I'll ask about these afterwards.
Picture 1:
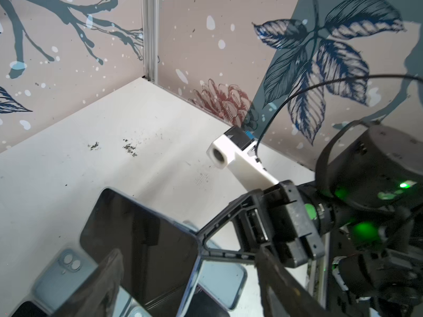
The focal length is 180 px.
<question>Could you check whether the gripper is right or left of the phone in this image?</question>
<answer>right</answer>
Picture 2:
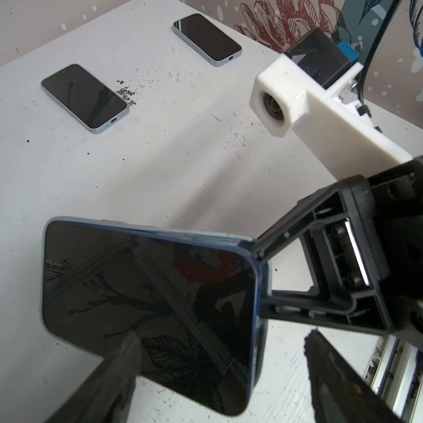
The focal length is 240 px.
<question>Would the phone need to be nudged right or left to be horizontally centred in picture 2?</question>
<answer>right</answer>
